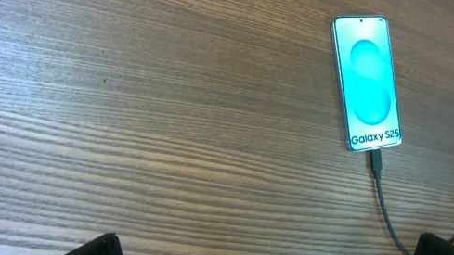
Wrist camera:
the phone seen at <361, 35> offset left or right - 0.099 metres to the right
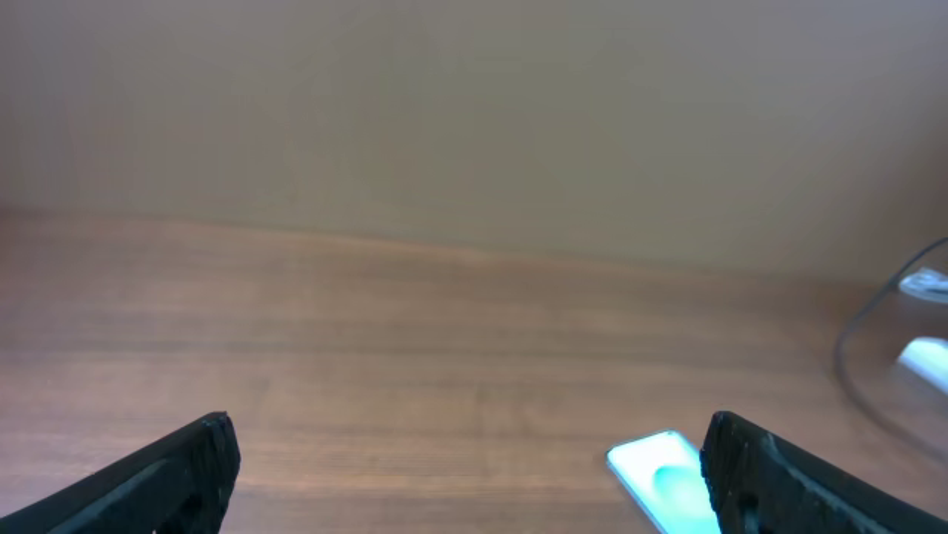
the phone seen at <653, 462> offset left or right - 0.129 metres to the right
